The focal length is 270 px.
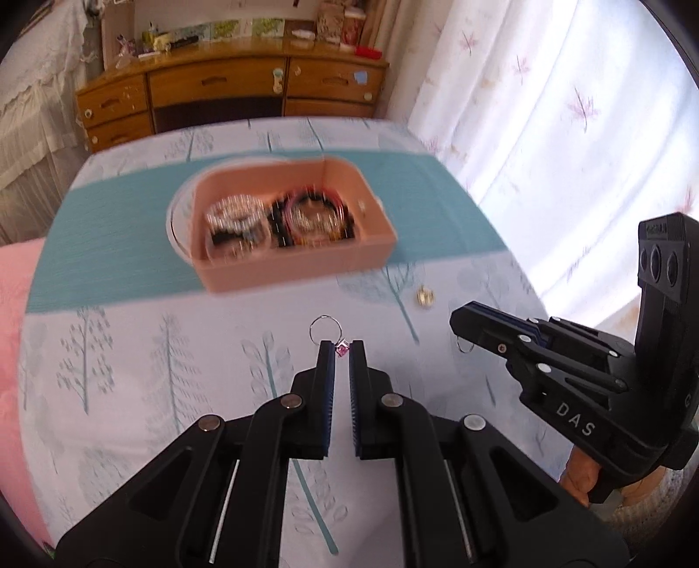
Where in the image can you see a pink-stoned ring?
(332,339)

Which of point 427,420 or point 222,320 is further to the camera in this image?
point 222,320

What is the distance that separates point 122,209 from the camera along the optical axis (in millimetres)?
254

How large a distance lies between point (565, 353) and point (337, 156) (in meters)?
0.379

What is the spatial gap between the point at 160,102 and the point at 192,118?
5.79 inches

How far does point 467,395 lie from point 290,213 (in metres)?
0.243

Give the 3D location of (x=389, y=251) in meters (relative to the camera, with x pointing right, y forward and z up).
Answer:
(0.044, 0.248, 0.022)

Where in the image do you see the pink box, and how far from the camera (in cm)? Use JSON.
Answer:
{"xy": [302, 261], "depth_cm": 22.1}

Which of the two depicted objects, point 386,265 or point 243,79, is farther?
point 243,79

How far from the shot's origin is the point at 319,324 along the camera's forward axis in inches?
8.94

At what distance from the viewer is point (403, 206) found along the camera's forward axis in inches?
13.40

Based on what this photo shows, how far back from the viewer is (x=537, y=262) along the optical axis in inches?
15.62

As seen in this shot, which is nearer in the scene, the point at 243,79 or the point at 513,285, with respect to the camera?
the point at 513,285

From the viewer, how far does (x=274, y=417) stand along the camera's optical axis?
6.4 centimetres

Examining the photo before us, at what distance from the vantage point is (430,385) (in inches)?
8.33

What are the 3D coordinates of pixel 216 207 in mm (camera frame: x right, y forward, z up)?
(-140, 267, 74)

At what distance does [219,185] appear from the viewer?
26.2 cm

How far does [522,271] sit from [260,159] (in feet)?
1.330

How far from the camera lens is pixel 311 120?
1.460ft
